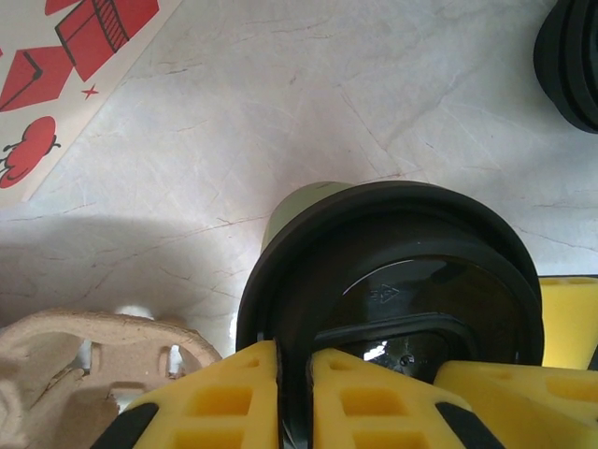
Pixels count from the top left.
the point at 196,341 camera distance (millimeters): 165
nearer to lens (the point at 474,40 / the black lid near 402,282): black lid near 402,282
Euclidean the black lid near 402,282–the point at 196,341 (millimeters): 110
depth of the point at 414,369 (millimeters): 102
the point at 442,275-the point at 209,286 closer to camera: point at 442,275
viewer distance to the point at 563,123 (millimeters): 207
